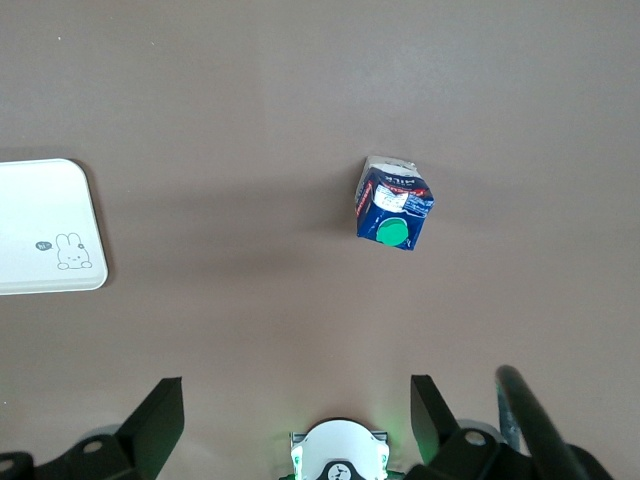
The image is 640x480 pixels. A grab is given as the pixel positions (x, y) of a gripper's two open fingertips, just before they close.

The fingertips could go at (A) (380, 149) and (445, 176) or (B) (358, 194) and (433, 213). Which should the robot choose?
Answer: B

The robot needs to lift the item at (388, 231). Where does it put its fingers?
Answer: [[358, 199], [430, 217]]

